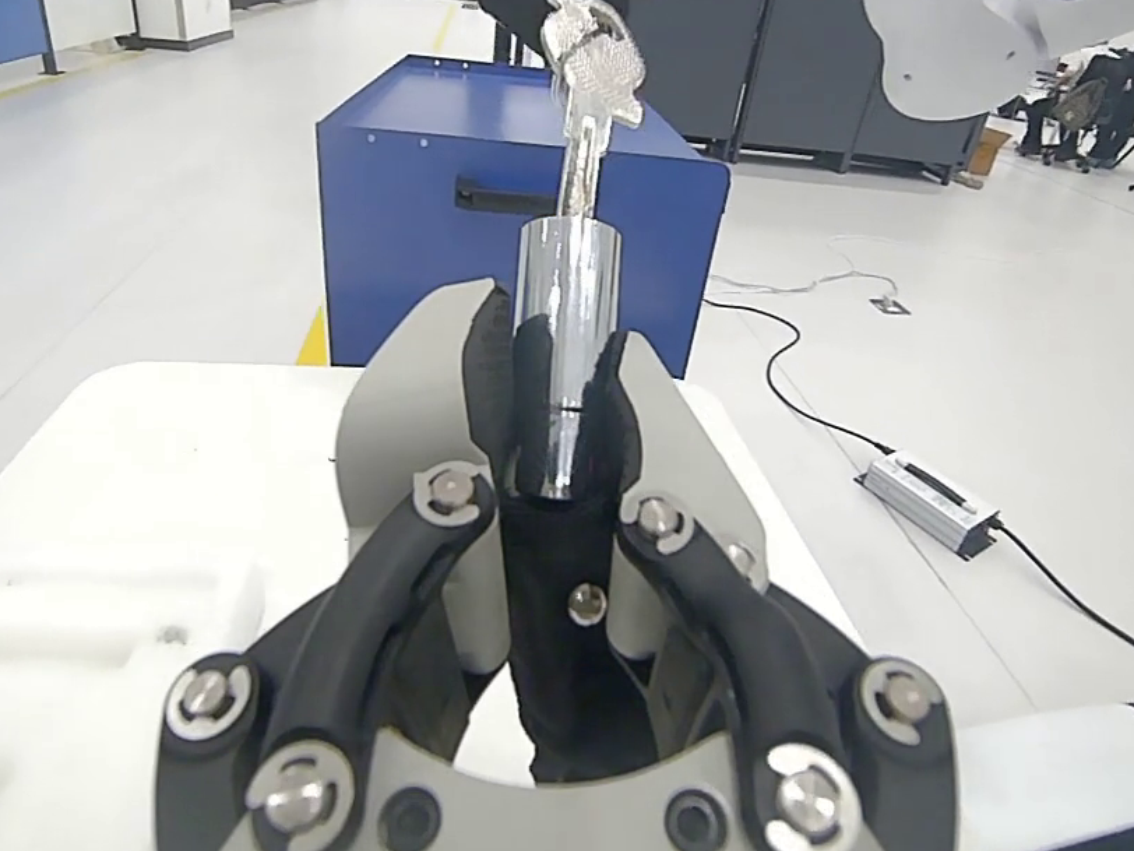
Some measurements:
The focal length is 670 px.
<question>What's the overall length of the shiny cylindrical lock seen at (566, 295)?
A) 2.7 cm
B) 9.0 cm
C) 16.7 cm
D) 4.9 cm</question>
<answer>D</answer>
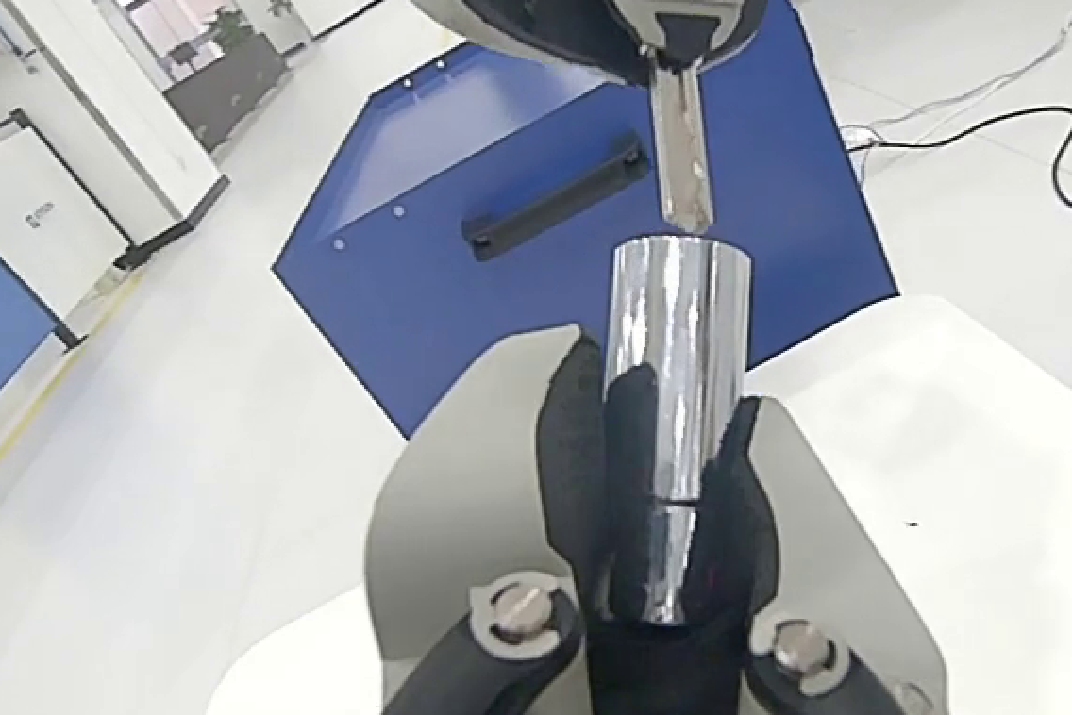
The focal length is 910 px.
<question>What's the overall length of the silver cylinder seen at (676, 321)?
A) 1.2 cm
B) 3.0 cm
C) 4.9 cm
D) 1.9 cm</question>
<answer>C</answer>
